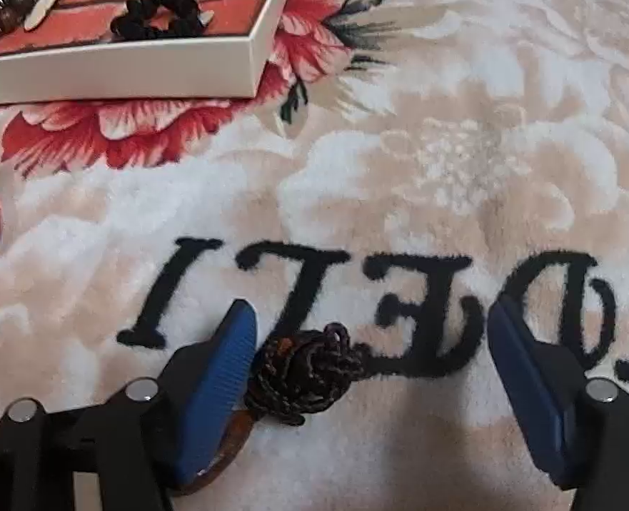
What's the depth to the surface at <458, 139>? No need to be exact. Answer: It's roughly 19 centimeters from the lens.
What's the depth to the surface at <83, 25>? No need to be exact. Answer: It's roughly 27 centimeters from the lens.
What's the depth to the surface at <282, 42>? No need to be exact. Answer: It's roughly 24 centimeters from the lens.
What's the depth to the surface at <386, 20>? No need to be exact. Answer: It's roughly 26 centimeters from the lens.
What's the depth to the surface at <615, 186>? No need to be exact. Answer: It's roughly 16 centimeters from the lens.
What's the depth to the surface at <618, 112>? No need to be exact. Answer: It's roughly 19 centimeters from the lens.
